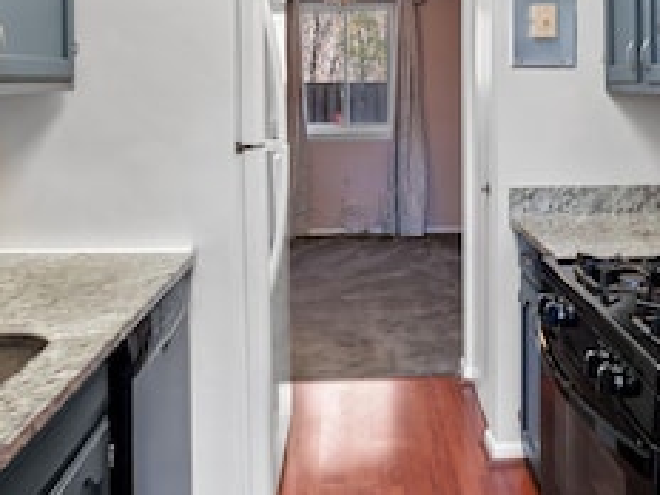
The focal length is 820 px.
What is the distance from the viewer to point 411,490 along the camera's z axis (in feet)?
9.62

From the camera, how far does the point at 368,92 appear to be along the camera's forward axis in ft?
23.0

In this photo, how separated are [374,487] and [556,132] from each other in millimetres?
1394

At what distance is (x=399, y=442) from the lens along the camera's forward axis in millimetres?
3298

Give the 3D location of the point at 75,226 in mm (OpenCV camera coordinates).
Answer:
(-717, -78, 2418)

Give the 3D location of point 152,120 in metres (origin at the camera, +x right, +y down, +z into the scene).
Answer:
(-0.50, -0.37, 2.37)

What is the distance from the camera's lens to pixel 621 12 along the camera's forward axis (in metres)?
2.65

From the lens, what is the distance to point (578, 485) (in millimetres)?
1867

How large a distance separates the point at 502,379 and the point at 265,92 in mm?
1389

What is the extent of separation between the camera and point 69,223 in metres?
2.42

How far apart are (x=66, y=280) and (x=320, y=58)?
5.18 metres

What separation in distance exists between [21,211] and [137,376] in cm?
76

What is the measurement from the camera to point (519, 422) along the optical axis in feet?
10.0

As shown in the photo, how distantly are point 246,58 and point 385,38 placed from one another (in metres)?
4.79

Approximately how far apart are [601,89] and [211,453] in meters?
1.81

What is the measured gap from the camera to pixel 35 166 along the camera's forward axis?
7.83ft

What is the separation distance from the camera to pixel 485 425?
336 centimetres

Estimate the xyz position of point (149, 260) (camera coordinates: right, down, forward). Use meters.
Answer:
(-0.49, 0.02, 2.35)
